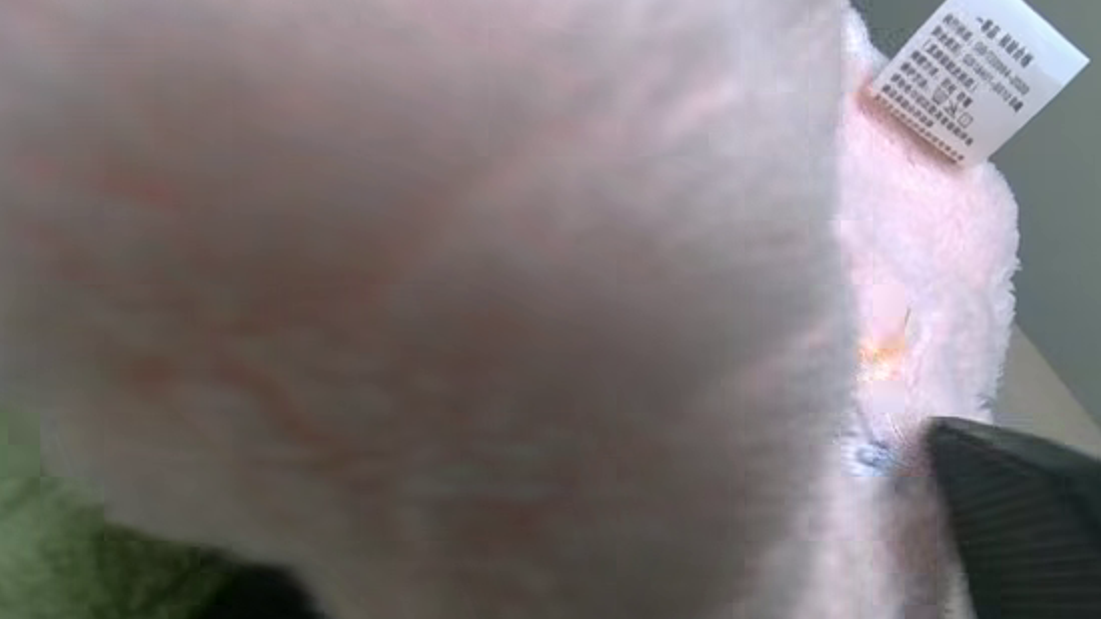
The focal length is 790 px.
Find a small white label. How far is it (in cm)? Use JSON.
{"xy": [987, 61], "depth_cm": 13.1}
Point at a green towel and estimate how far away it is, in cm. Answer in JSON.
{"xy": [85, 601], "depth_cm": 6.6}
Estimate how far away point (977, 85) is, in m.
0.13
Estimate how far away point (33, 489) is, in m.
0.07
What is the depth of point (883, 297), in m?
0.11
